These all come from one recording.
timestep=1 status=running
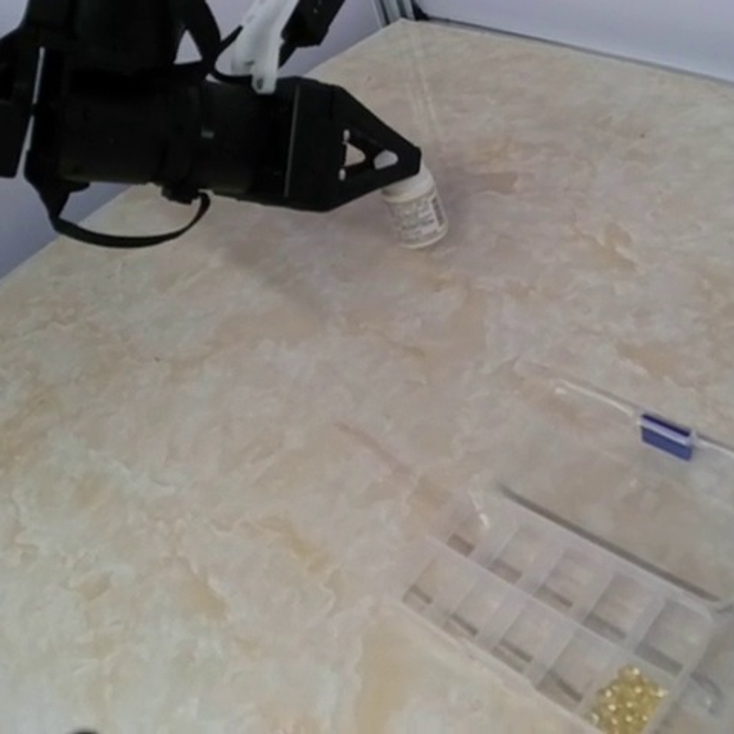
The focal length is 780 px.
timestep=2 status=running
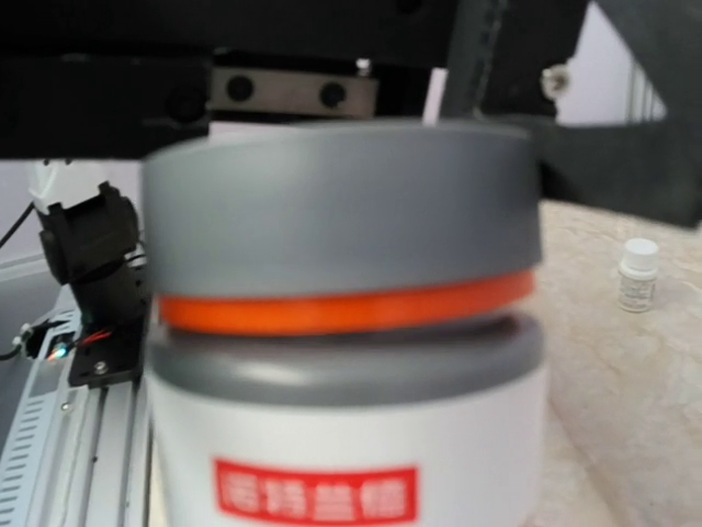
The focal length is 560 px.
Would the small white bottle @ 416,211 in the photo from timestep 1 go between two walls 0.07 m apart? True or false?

true

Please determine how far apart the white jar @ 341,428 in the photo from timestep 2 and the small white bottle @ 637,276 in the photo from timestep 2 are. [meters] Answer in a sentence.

I get 0.466 m.

